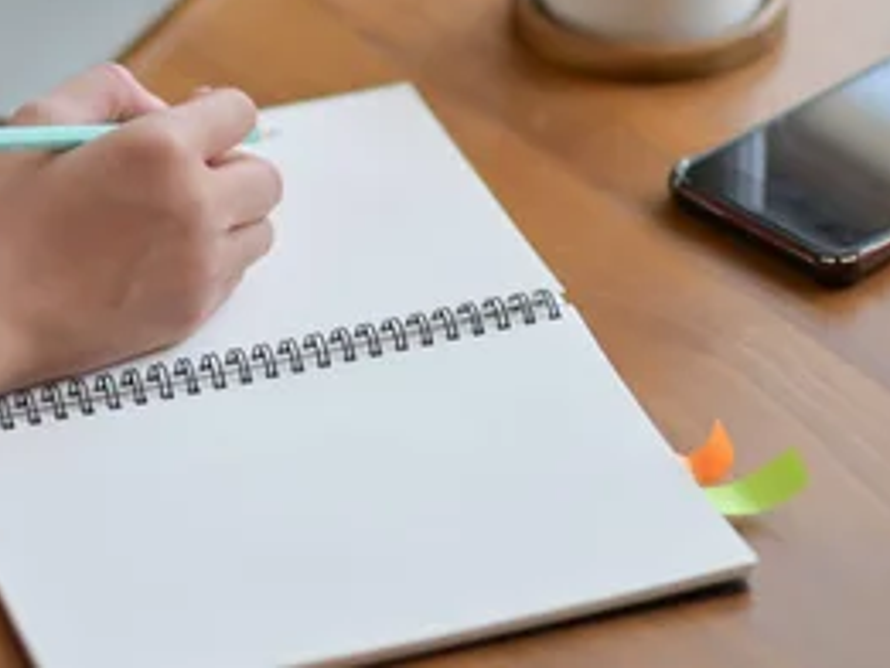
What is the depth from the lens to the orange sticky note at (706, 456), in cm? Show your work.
Opposite edges: (730, 436), (694, 479)
Physical size across the view ≈ 1.8 cm
Size in pixels = √((730 - 694)² + (479 - 436)²) = 56 px
Focal length ≈ 4200 px
Distance from the camera = focal length · physical size / size in pixels = 4200 · 1.8 / 56 = 135.0 cm
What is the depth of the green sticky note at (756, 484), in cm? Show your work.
Opposite edges: (714, 508), (806, 465)
Physical size across the view ≈ 3.2 cm
Size in pixels = √((806 - 714)² + (508 - 465)²) = 102 px
Distance from the camera = focal length · physical size / size in pixels = 4200 · 3.2 / 102 = 131.8 cm
